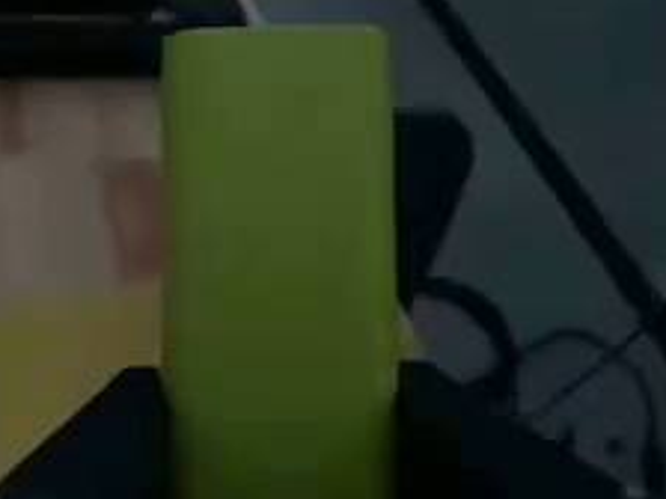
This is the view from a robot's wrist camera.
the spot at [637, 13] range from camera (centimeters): 250
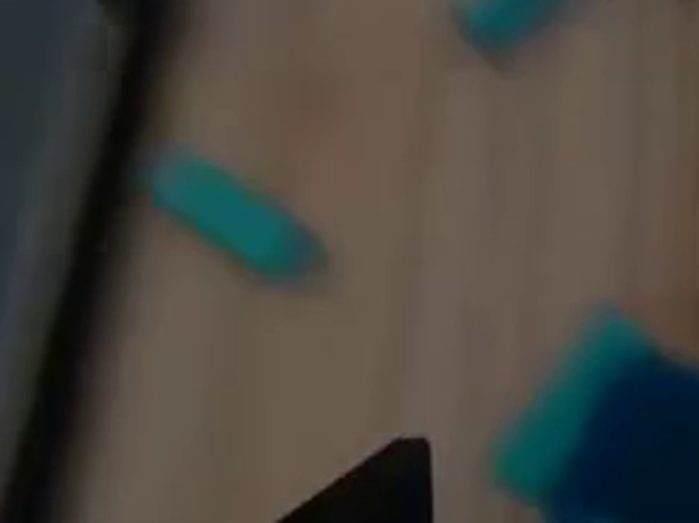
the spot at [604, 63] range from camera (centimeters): 39
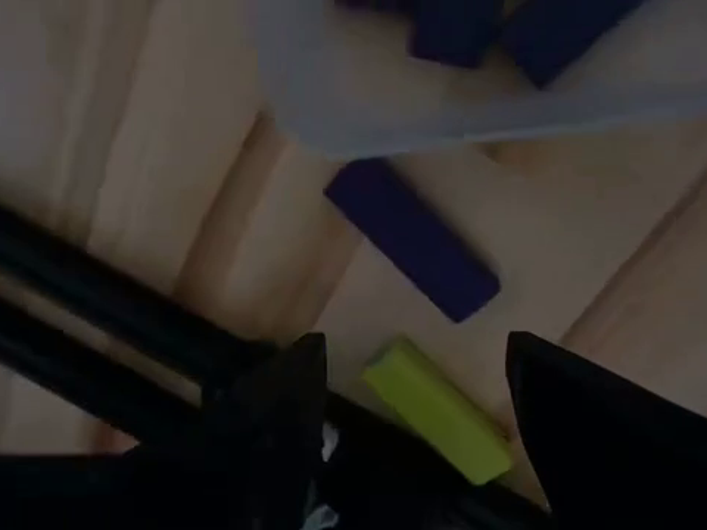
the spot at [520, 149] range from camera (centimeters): 17
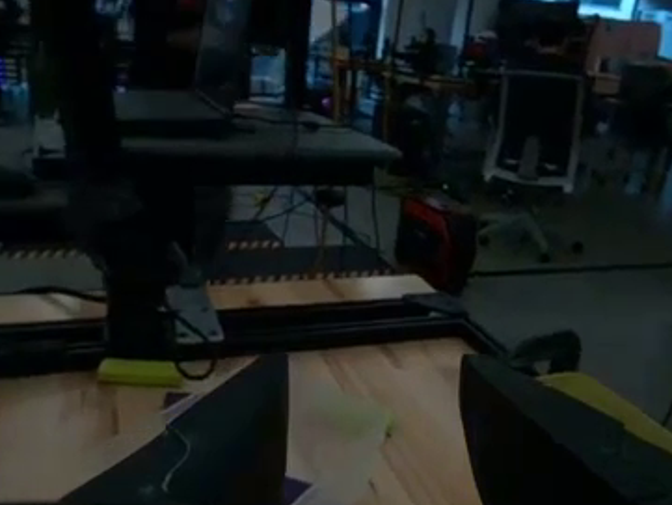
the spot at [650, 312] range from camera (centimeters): 296
